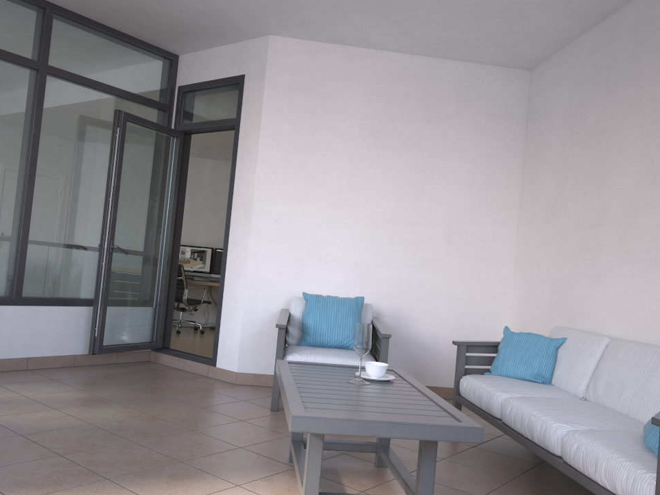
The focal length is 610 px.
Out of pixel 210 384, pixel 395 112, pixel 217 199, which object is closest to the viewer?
pixel 210 384

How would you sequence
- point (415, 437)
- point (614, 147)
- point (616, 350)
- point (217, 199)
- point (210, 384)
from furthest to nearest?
point (217, 199) → point (210, 384) → point (614, 147) → point (616, 350) → point (415, 437)

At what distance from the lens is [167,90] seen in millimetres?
5733

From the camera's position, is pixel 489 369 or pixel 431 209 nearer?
pixel 489 369

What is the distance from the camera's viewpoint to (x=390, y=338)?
5.12m

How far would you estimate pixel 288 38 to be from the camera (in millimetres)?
5085

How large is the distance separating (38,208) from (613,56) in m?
4.39

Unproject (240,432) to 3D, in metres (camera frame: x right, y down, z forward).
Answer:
(-0.53, 1.09, 3.58)

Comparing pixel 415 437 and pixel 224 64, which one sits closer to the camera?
pixel 415 437

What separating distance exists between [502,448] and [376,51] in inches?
130

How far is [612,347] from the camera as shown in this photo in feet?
11.2

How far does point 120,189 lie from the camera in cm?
508

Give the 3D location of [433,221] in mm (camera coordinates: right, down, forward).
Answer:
(881, -223, 5198)

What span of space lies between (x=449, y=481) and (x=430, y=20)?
126 inches

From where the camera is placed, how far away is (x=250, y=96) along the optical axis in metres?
5.14

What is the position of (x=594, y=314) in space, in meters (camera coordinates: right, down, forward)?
(1.73, 0.44, 4.00)

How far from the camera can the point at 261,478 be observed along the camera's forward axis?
2843 millimetres

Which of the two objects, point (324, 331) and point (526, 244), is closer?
point (324, 331)

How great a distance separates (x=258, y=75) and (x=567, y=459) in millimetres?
3783

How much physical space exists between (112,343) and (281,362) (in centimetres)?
242

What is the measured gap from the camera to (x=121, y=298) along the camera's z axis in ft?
16.9

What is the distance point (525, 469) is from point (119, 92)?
4.36 meters

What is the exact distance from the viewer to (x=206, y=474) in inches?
111
